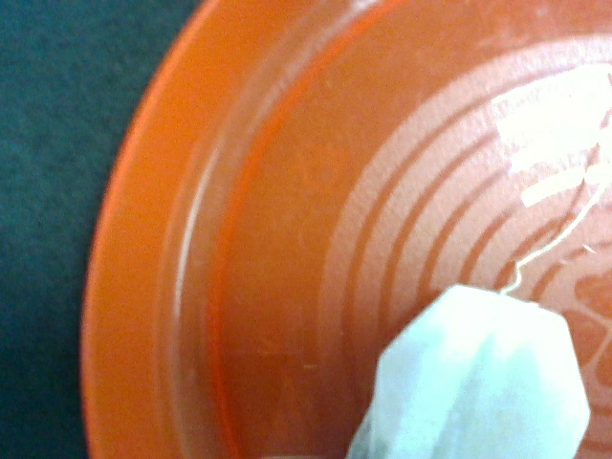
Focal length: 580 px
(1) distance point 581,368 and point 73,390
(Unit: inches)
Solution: 3.9 in
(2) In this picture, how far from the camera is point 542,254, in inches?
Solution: 4.4 in
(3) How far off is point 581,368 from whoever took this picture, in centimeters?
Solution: 11.2 cm
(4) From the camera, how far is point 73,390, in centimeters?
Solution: 11.4 cm
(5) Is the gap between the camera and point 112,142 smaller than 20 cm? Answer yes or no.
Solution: yes
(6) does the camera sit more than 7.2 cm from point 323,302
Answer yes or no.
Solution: yes
